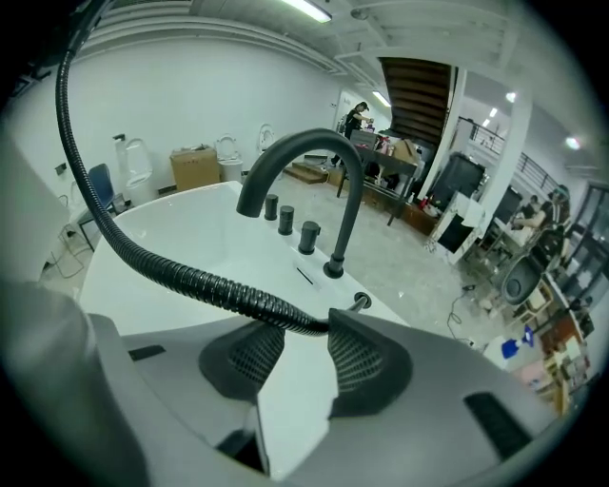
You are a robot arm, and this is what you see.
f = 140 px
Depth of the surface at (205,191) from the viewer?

63.6 cm

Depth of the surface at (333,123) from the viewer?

310.9 cm

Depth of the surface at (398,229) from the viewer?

177.1 cm

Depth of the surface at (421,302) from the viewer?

95.1 cm

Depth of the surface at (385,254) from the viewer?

135.0 cm

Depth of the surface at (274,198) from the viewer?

45.0 cm

